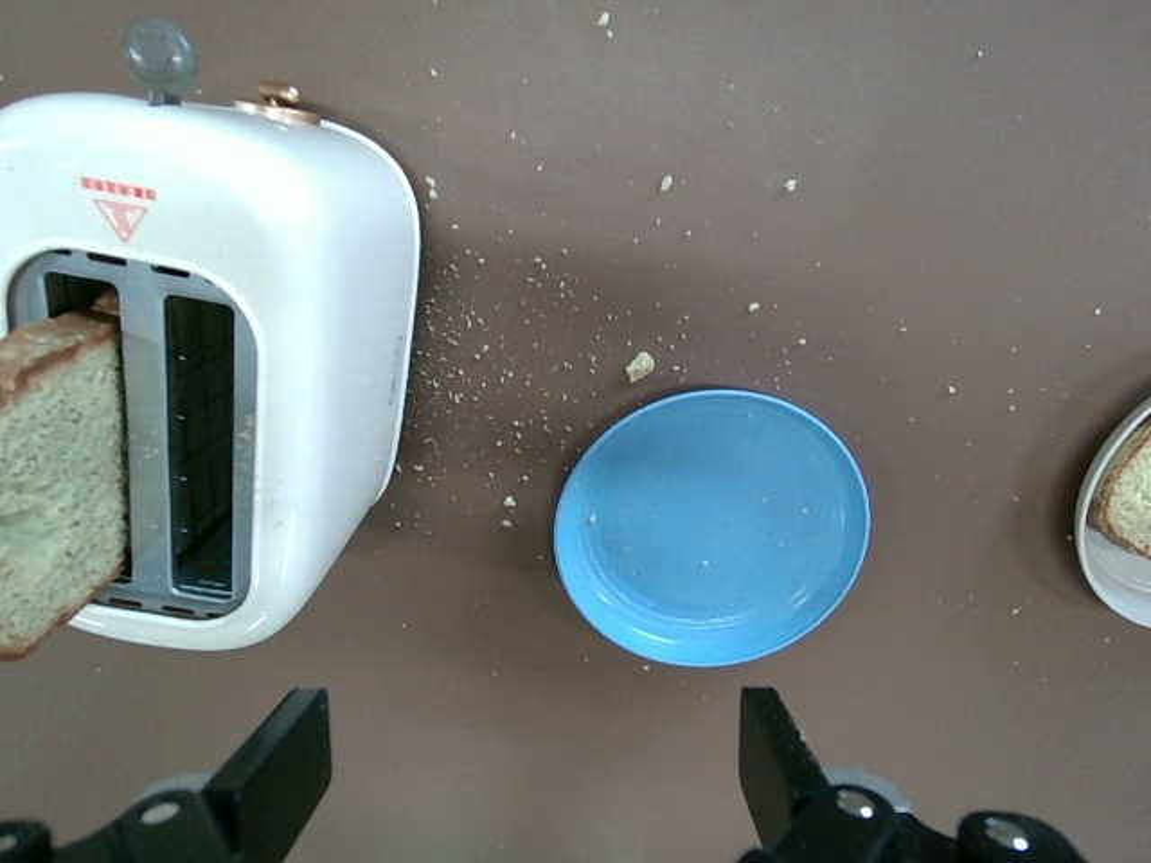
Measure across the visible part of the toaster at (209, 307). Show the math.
Real span ≈ 21.7 cm
Edges: (209, 105), (209, 648)
Span in pixels = 648 - 105 = 543 px
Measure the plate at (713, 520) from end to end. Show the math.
Real span ≈ 19.8 cm
Edges: (554, 528), (869, 528)
Span in pixels = 869 - 554 = 315 px
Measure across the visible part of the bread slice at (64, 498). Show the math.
Real span ≈ 11.3 cm
Edges: (64, 315), (64, 621)
Span in pixels = 621 - 315 = 306 px
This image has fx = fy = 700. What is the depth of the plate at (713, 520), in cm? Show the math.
Depth = focal length · real span / span in pixels = 700 · 19.8 / 315 = 44.0 cm
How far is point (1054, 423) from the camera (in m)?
0.434
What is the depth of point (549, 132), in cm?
37.1
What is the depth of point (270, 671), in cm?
50.7
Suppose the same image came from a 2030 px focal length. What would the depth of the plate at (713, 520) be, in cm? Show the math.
Depth = focal length · real span / span in pixels = 2030 · 19.8 / 315 = 127.6 cm
